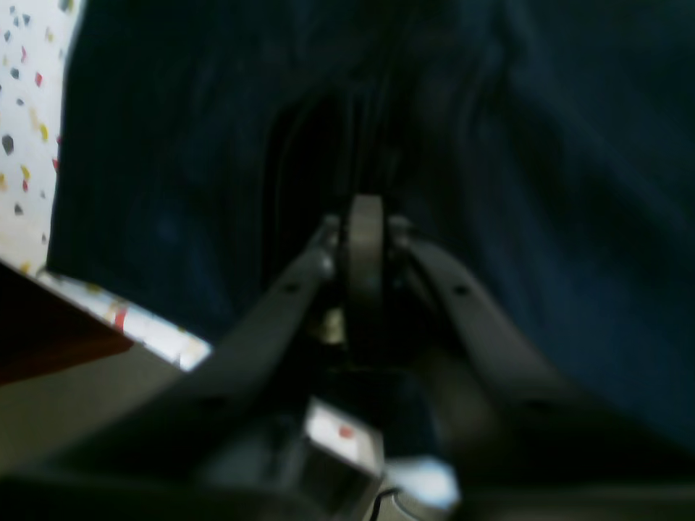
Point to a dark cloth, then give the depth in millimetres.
(633, 217), 149mm

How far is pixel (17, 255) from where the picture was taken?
Its depth is about 305mm.

